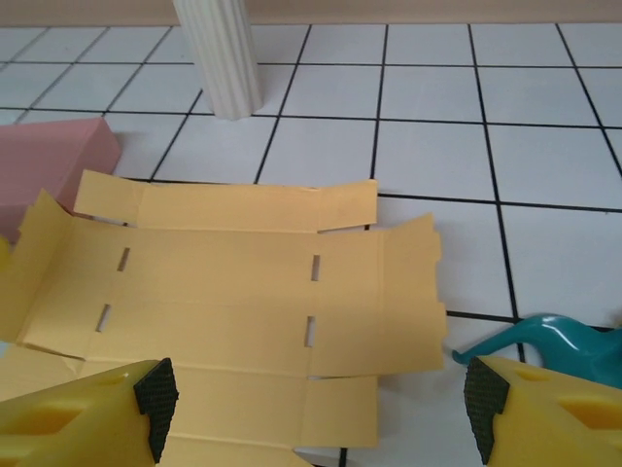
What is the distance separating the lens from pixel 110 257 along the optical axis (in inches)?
11.54

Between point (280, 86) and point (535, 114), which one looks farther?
point (280, 86)

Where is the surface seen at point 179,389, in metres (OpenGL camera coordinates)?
(-0.080, -0.093, -0.233)

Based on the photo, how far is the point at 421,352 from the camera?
0.223 metres

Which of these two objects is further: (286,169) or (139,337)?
(286,169)

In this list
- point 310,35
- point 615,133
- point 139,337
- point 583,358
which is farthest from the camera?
point 310,35

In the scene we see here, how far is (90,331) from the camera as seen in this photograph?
26.1 cm

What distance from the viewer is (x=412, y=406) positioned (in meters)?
0.217

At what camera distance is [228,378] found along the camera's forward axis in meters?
0.235

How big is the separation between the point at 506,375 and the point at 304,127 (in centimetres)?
33.1

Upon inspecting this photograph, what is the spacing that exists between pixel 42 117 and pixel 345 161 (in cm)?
35.1

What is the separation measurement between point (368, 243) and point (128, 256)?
18.5cm

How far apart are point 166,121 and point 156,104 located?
0.037 m

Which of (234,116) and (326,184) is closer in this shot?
(326,184)

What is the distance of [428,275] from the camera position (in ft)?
0.783

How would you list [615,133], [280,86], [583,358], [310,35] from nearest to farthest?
[583,358], [615,133], [280,86], [310,35]

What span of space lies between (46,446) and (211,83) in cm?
36.3

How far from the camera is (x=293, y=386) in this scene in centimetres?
22.9

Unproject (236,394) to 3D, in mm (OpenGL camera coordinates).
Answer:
(-44, -94, -229)

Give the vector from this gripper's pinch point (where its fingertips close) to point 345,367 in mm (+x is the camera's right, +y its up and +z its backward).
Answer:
(19, -44, -140)

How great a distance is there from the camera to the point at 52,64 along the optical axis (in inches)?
19.71

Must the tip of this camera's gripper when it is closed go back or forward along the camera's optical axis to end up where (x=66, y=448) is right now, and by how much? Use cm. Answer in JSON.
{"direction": "back", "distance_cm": 3.7}

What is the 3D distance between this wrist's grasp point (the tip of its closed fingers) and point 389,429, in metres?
0.144

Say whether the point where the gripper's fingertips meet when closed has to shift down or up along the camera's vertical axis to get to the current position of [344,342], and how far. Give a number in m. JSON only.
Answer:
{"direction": "down", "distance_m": 0.032}

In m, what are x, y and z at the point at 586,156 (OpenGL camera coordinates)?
(0.234, 0.069, -0.322)

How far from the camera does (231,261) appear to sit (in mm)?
288

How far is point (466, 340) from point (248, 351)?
137mm
